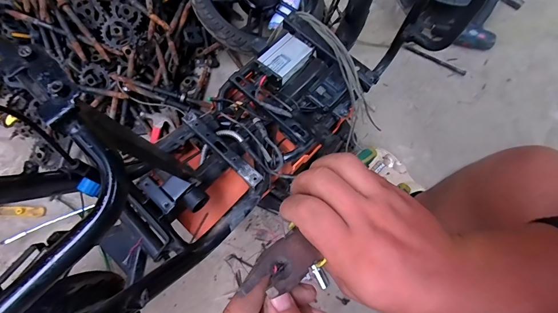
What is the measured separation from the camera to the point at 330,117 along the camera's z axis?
62.1cm

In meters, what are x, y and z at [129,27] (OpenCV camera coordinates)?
(-0.427, -0.368, 0.921)

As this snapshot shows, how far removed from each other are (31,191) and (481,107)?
1163mm

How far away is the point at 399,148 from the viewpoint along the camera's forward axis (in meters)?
0.94

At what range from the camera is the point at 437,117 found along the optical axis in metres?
0.99

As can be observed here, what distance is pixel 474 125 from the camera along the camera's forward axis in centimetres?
100.3

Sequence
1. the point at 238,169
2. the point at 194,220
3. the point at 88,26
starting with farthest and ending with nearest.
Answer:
the point at 88,26, the point at 194,220, the point at 238,169

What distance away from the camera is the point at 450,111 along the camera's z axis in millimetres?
1012

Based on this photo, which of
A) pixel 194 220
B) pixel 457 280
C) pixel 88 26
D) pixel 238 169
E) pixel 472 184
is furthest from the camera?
pixel 88 26

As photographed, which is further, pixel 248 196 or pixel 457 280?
pixel 248 196

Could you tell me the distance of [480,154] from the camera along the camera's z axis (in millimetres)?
969

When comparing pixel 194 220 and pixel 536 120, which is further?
pixel 536 120

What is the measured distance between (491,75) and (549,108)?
21.0 centimetres

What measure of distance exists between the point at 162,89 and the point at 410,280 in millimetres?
864

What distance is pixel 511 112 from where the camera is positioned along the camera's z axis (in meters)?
1.03

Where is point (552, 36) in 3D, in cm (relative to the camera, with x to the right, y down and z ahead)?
(96.8, -42.6, 114.0)

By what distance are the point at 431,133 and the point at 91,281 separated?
925 millimetres

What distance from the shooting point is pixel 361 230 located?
0.678ft

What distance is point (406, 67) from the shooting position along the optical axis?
1.02 m

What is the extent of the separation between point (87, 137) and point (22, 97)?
3.008ft

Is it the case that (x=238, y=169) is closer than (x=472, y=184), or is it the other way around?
(x=472, y=184)

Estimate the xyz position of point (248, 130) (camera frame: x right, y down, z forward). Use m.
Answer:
(-0.058, -0.049, 0.612)

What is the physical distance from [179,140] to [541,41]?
1.29 metres
